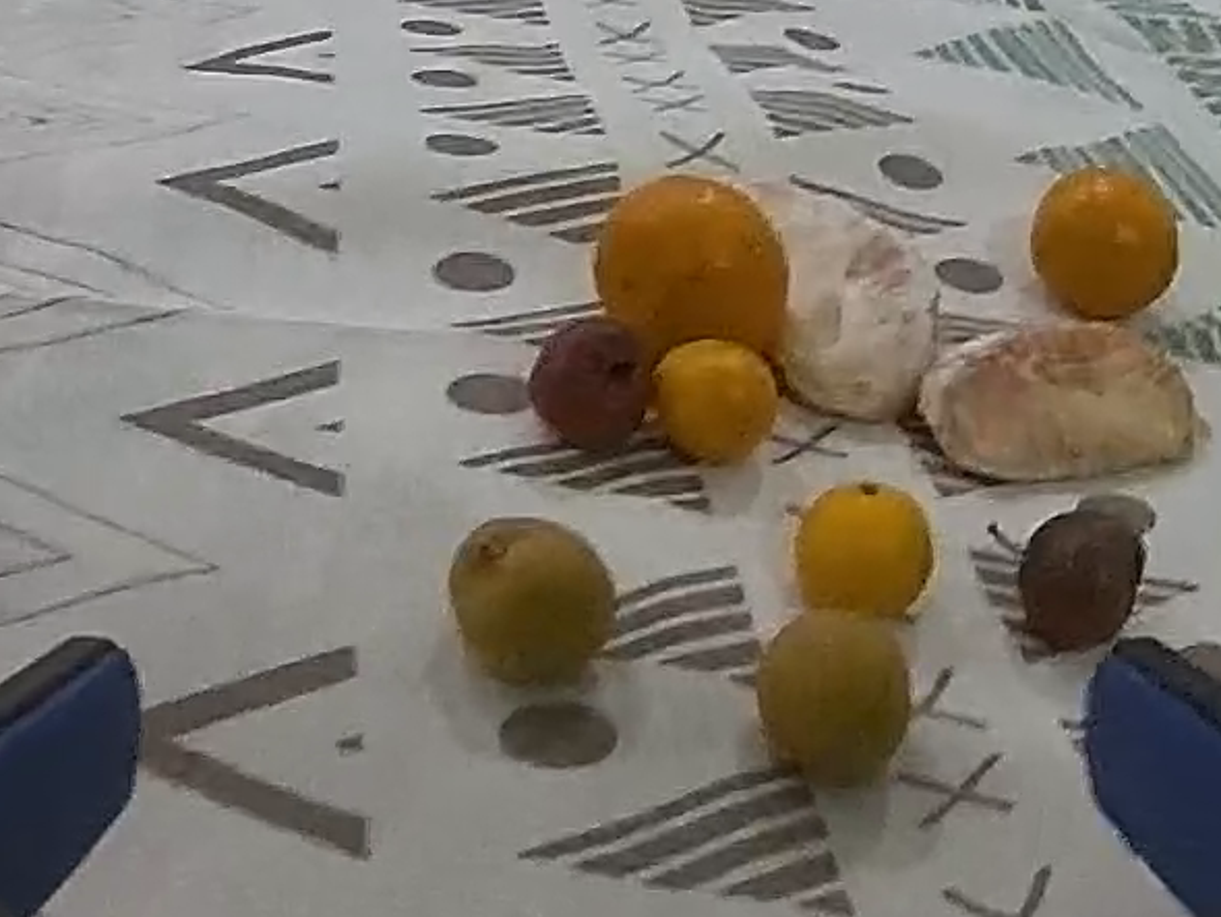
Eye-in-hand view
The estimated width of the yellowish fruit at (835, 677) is 2.4 cm.
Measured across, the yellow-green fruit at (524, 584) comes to 2.7 cm.
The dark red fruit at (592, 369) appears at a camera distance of 30.1 cm.
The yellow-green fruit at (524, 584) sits 24.3 cm from the camera.
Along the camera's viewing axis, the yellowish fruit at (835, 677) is 23.4 cm out.
